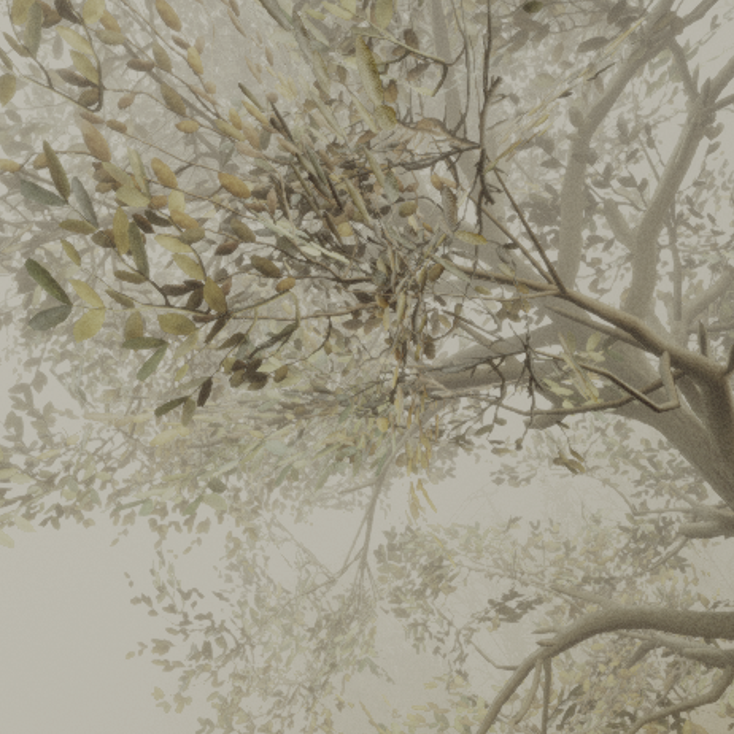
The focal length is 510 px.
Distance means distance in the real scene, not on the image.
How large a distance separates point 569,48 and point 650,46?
4848 mm

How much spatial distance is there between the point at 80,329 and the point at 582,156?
5.60 m

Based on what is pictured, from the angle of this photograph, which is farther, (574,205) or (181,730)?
(181,730)

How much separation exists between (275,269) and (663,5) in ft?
17.4

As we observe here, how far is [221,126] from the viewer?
238cm

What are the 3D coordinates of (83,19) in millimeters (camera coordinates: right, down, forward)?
(-1426, -1722, 2608)

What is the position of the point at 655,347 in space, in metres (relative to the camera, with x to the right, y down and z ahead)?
(2.07, -0.13, 3.81)

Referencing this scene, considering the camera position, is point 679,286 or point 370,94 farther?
point 679,286

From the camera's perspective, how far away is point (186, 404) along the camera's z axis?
8.24 ft

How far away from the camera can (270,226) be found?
2421 millimetres

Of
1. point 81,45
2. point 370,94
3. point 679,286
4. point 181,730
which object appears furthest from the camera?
point 181,730

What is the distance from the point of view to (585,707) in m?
6.24

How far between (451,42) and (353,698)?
26104 millimetres

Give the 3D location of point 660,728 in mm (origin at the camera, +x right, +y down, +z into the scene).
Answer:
(3053, 3797, 5209)

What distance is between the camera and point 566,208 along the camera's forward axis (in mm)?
5982

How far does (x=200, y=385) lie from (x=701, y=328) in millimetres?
3699

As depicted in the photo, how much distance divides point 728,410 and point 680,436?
3.49ft

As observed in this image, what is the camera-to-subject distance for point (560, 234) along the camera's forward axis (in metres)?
6.00

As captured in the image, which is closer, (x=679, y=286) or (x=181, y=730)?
(x=679, y=286)

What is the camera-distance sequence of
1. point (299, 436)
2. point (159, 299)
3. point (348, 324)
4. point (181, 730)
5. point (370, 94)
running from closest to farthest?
point (370, 94) < point (348, 324) < point (299, 436) < point (159, 299) < point (181, 730)

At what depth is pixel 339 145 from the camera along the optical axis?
10.2 ft

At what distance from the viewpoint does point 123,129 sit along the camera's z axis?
8.86ft
